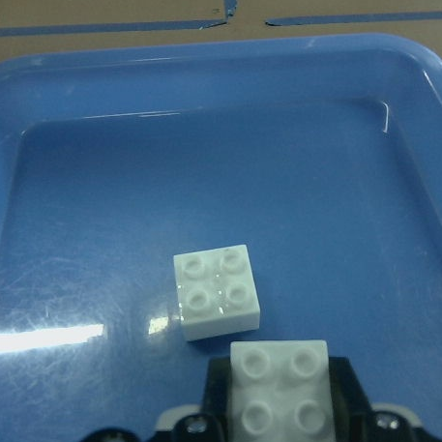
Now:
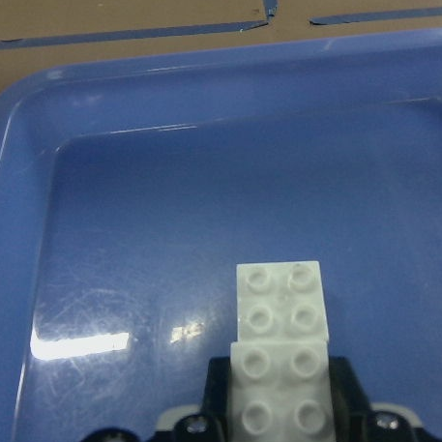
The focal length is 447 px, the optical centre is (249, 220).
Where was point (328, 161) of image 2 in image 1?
[272, 151]
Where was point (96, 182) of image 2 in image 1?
[58, 165]
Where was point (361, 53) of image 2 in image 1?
[304, 55]
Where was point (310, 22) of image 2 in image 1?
[266, 23]
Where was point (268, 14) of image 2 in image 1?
[227, 14]
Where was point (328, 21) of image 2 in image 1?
[283, 23]
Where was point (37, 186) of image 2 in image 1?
[2, 167]
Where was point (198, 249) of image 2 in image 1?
[150, 227]
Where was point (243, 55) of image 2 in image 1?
[197, 52]
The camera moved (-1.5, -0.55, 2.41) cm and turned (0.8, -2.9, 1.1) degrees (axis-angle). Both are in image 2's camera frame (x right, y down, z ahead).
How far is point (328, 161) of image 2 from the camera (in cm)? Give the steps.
In image 1: (272, 151)
Lens distortion: small
With the camera's turn undone = (272, 151) rotated by (-0.8, 2.9, -1.1) degrees = (293, 156)
Disparity in x = 293 − 328 = -35 px
Pixels from centre = 293 − 249 = 44 px
Depth = (focal length × move right − pixels from centre × move ahead) / disparity = (447 × (-1.5) − 44 × 2.41) / (-35) = (-670.5 − 106.04) / (-35) = -776.54 / (-35) = 22.2 cm
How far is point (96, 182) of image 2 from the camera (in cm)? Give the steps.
In image 1: (58, 165)
Lens distortion: small
With the camera's turn undone = (58, 165) rotated by (-0.8, 2.9, -1.1) degrees = (84, 176)
Disparity in x = 84 − 96 = -12 px
Pixels from centre = 84 − 249 = -165 px
Depth = (focal length × move right − pixels from centre × move ahead) / disparity = (447 × (-1.5) − (-165) × 2.41) / (-12) = (-670.5 − (-397.65)) / (-12) = -272.85 / (-12) = 22.7 cm
